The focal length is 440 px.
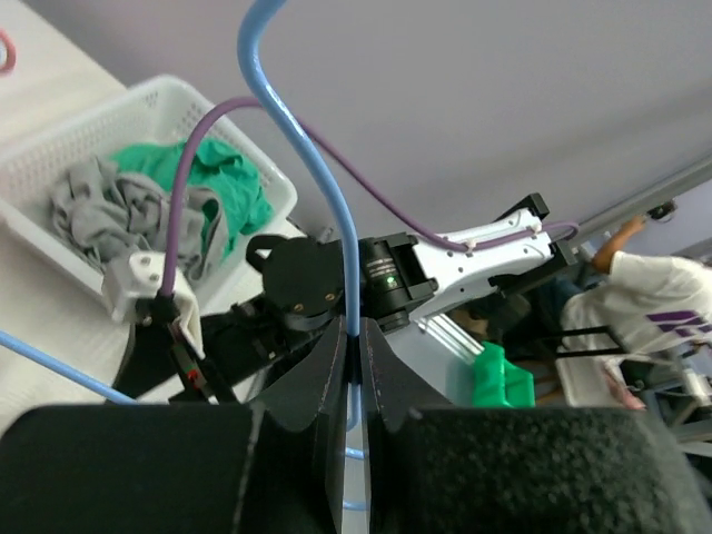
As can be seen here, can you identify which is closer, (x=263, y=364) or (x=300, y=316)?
(x=300, y=316)

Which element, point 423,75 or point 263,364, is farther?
point 423,75

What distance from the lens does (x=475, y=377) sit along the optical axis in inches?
39.14

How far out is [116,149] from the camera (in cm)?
59.7

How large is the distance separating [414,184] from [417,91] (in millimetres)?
164

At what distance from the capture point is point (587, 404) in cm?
218.7

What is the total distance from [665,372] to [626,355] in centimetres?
178.8

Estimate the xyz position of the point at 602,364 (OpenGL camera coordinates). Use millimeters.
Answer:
(1210, -448, -2146)

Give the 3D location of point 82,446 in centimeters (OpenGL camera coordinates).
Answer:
(-2.1, -1.3, -3.2)

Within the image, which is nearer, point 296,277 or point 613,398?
point 296,277

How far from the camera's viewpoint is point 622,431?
0.108 feet

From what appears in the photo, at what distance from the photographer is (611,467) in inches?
1.23

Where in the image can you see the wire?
(324, 167)

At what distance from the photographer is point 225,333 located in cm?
33.7

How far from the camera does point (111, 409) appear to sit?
0.113 ft

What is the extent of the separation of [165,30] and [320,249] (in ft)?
2.001

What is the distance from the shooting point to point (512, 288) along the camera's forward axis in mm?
538

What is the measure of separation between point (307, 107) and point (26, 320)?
50.5 cm
